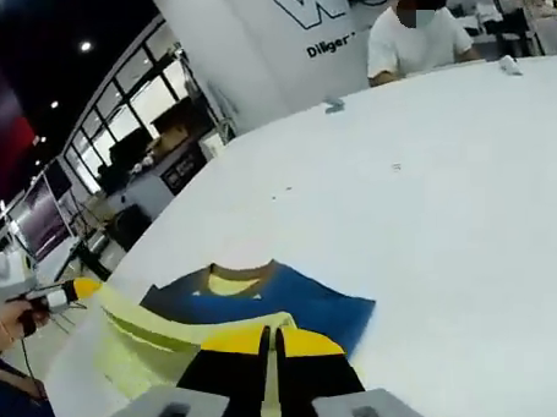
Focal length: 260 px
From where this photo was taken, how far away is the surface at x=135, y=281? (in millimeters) roughly 514mm
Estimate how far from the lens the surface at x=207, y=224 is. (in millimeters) roughly 603mm
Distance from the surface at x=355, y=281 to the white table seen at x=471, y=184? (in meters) roughly 0.246m
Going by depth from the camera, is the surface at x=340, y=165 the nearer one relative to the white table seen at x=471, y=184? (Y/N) N
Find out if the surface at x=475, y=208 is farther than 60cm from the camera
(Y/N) N
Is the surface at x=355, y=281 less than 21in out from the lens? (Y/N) Y
